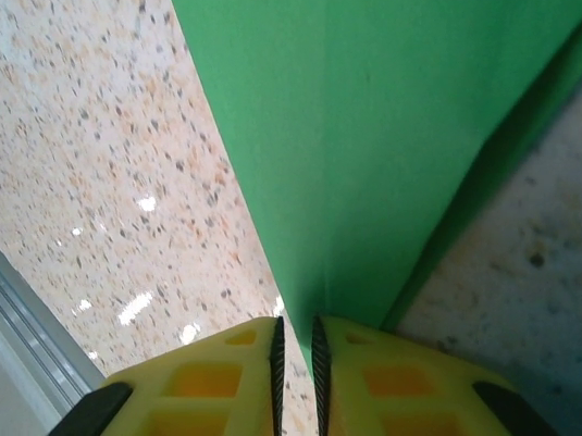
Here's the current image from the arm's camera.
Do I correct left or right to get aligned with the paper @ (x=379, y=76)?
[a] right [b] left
a
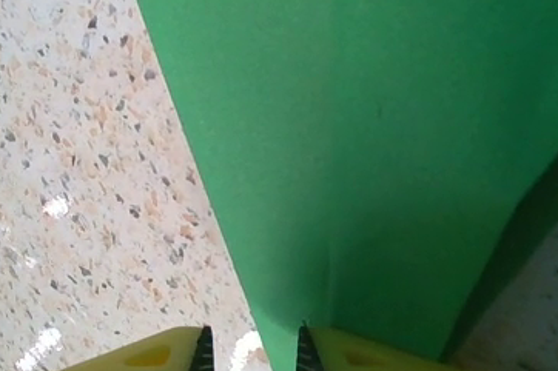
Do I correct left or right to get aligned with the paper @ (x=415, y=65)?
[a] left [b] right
b
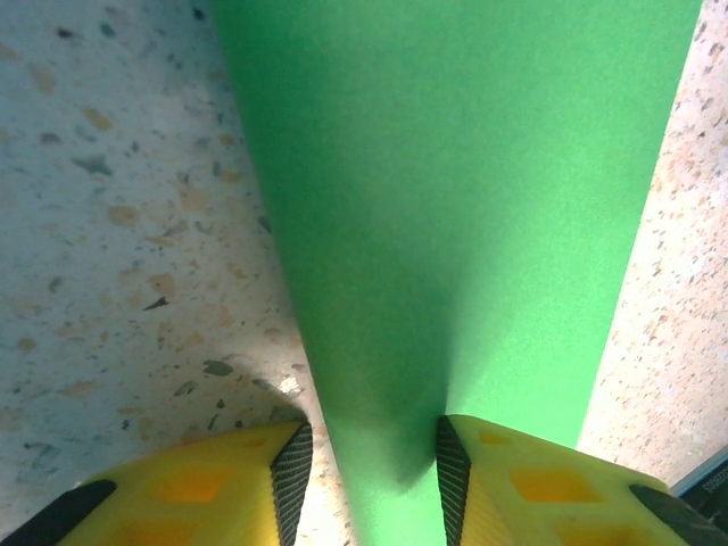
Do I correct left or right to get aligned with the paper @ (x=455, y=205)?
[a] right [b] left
a
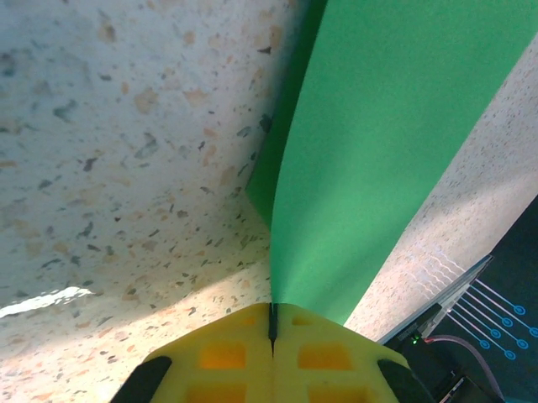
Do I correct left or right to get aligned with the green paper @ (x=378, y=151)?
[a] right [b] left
a
